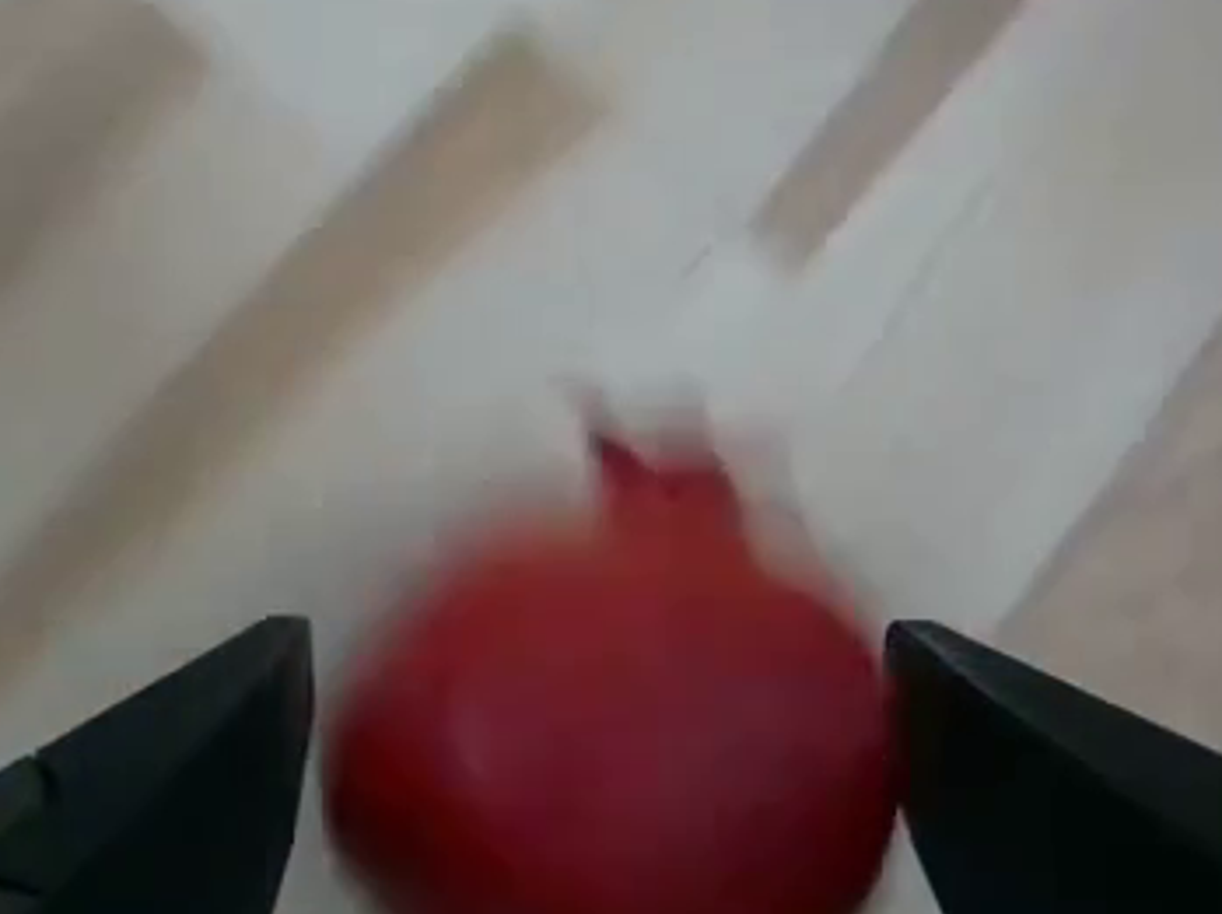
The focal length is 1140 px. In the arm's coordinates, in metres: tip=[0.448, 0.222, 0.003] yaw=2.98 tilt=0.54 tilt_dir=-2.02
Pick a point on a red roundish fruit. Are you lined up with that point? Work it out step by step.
Red roundish fruit: at (618, 782)
Going straight down, the gripper lands at: (604, 667)
Offset right in the image ≈ -0.007 m
Offset up in the image ≈ -0.007 m
Image right, in the arm's axes = (cos(yaw), sin(yaw)) = (cos(2.98), sin(2.98)) = (-0.987, 0.161)
Image up, in the arm's axes = (-sin(yaw), cos(yaw)) = (-0.161, -0.987)
Move = offset right × image right + offset up × image up = -0.007 × (-0.987, 0.161) + (-0.007) × (-0.161, -0.987) = (0.008, 0.006) m
Goal = tip + move = (0.448, 0.222) + (0.008, 0.006) = (0.456, 0.228) m
Distance to move = √(0.008² + 0.006²) = 0.010 m
Lined up (within 0.02 m)? 0.010 < 0.02, so yes
